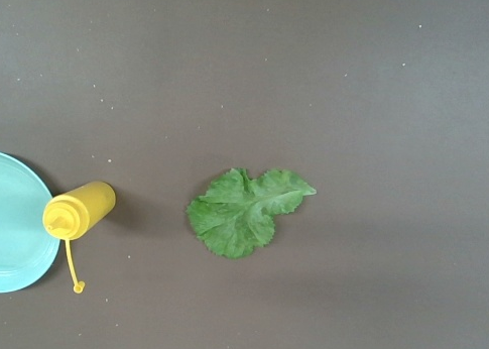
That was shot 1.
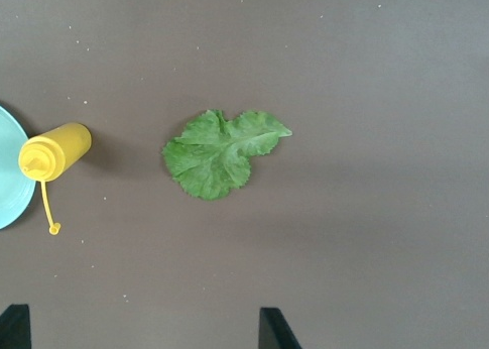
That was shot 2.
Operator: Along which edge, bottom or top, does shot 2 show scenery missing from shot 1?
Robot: bottom
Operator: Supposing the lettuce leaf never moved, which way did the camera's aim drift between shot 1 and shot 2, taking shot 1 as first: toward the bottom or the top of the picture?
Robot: the bottom
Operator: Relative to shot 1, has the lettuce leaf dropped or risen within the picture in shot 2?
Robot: risen
